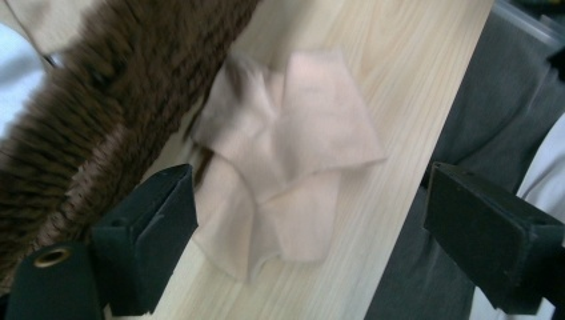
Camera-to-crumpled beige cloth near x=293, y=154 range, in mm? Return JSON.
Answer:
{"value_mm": 189}
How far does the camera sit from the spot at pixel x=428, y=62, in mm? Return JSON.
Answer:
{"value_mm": 217}
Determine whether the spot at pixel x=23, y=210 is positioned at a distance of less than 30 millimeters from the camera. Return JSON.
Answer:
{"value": false}
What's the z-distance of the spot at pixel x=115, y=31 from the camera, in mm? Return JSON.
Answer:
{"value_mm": 72}
